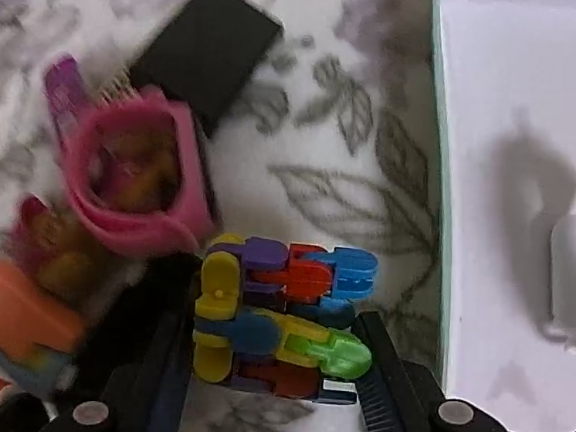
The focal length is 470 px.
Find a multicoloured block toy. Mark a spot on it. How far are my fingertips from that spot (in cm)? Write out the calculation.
Where the fingertips would meet: at (270, 333), depth ~ 12.9 cm
Multicoloured block toy: at (275, 307), depth ~ 11.0 cm
Ahead = object depth - fingertip depth = 11.0 - 12.9 = -1.9 cm
Right of the fingertips ~ 0.1 cm
Down from the fingertips ~ -1.2 cm
Distance = sqrt(ahead**2 + right**2 + down**2) = sqrt((-1.9)**2 + 0.1**2 + (-1.2)**2) = 2.2 cm
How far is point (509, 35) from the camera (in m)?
0.173
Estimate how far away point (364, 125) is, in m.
0.179
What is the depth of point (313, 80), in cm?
19.1
